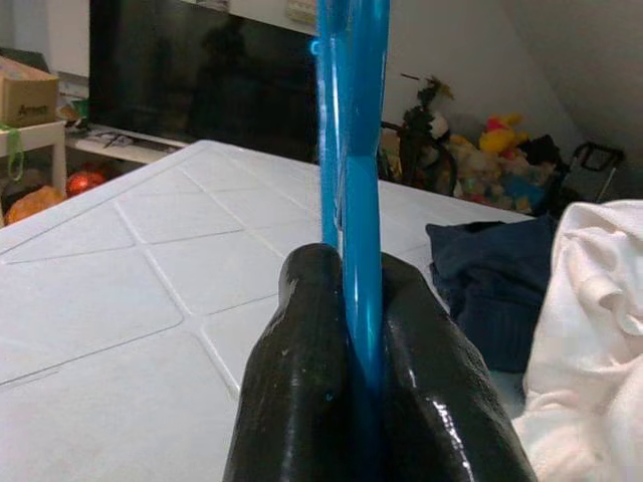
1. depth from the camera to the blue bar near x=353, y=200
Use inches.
2.9 in
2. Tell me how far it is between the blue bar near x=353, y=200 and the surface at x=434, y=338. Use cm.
2.8 cm
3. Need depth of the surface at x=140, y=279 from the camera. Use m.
0.281 m
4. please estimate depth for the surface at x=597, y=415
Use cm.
19.5 cm
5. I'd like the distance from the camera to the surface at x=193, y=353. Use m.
0.229 m
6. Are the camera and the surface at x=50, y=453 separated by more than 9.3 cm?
yep
